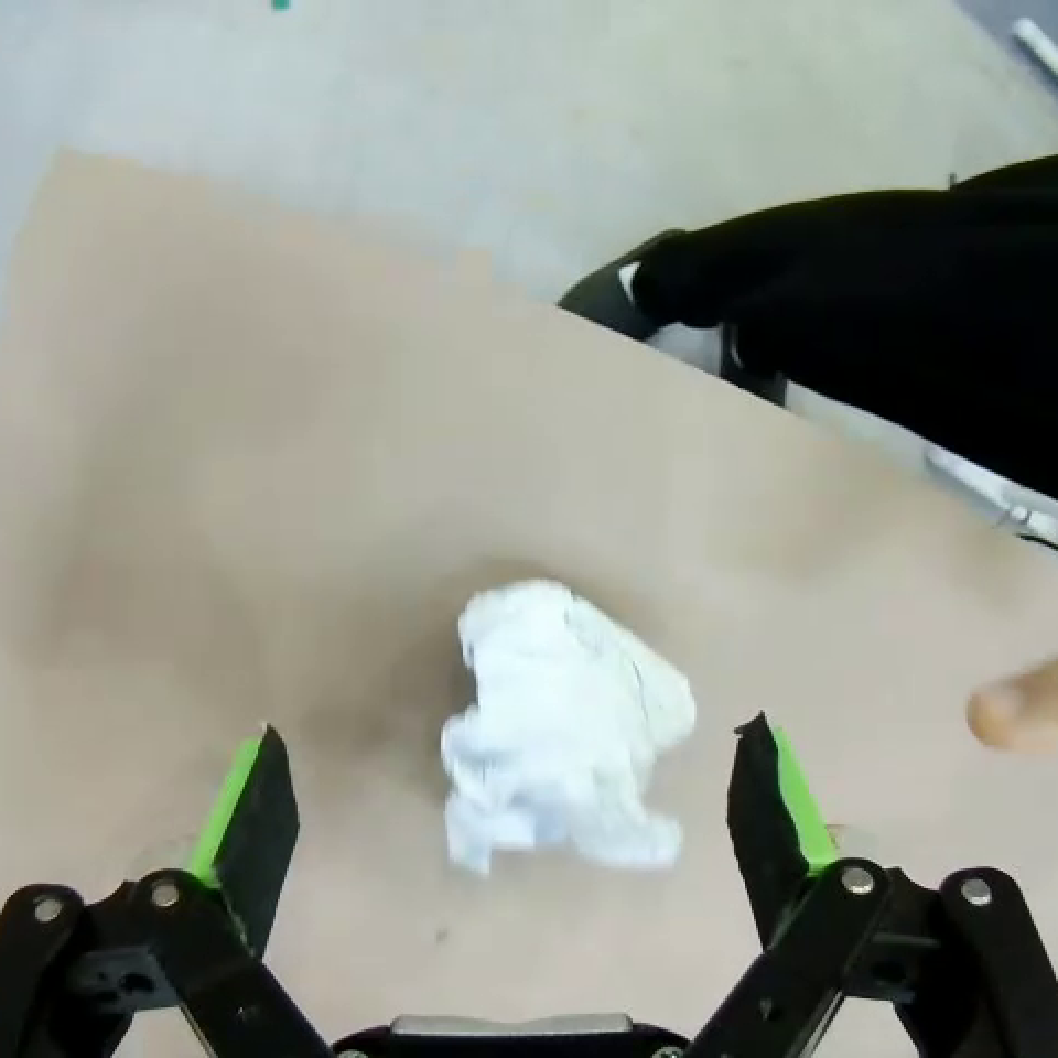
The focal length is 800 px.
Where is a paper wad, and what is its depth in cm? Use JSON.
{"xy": [565, 757], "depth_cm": 13.9}
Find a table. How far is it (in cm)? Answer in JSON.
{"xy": [239, 554], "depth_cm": 15.2}
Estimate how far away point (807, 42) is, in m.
1.040
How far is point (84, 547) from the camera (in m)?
0.144
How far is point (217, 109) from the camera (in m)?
0.884
